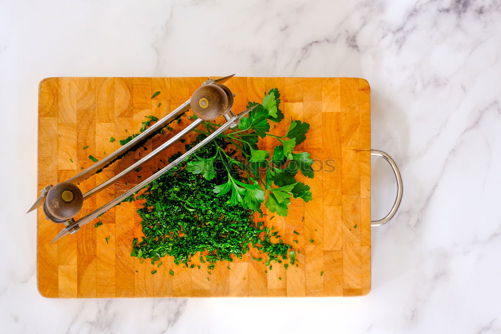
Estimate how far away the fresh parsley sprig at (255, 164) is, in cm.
83.8
